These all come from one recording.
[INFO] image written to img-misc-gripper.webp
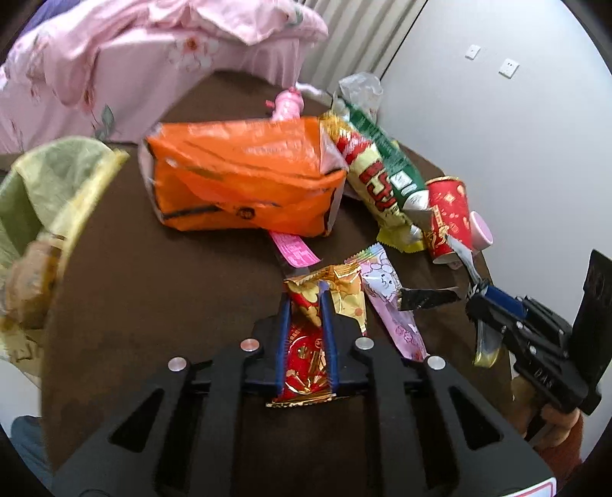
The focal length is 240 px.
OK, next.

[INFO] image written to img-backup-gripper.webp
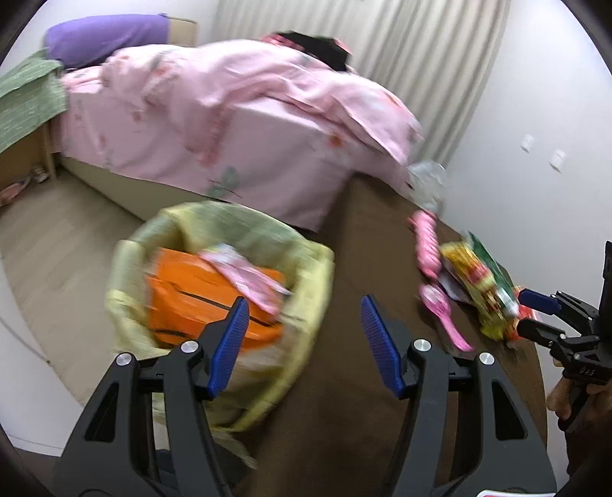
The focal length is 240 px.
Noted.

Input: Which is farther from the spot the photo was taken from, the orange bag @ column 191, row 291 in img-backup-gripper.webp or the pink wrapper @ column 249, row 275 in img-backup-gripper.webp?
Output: the pink wrapper
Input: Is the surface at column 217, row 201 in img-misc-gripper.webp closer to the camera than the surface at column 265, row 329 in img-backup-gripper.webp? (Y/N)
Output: Y
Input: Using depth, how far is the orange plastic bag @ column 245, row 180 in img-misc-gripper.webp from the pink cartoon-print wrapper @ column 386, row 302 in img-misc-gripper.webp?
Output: 13.3 cm
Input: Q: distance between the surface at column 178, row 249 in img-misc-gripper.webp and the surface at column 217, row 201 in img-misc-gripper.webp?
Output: 4.2 cm
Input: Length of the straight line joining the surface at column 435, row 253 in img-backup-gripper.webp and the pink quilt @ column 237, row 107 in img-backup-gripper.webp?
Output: 47.9 cm
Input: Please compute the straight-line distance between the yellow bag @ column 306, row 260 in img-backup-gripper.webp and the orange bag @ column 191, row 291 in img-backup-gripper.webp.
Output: 12.3 cm
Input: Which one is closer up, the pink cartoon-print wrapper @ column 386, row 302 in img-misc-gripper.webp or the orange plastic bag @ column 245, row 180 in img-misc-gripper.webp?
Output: the orange plastic bag
